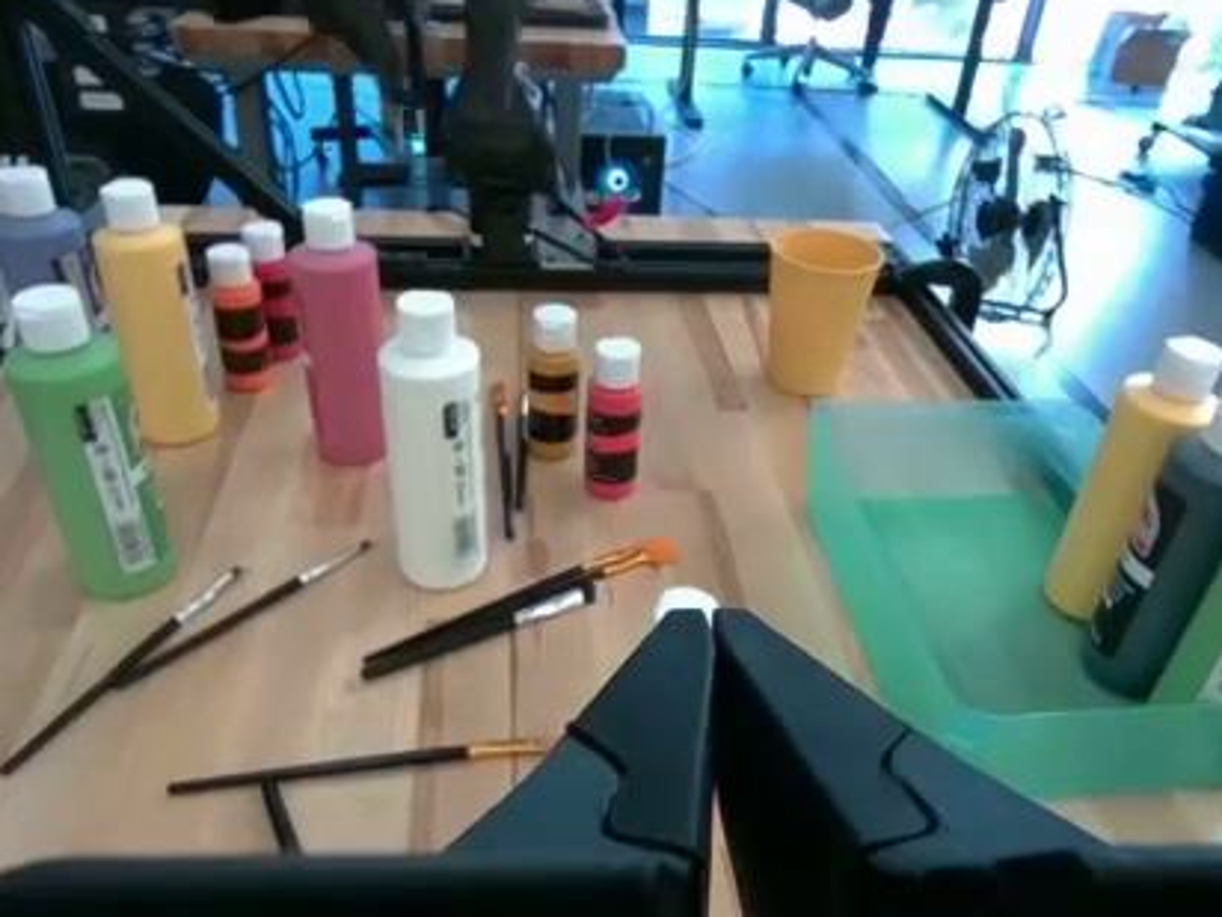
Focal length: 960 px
Edge to edge, the green paint bottle near (69, 387) spans 5cm.
The depth of the translucent green rectangular plastic tray is 62cm.
Measured in 3D, the distance from the translucent green rectangular plastic tray near (947, 482) to the green paint bottle near (69, 387) is 50cm.
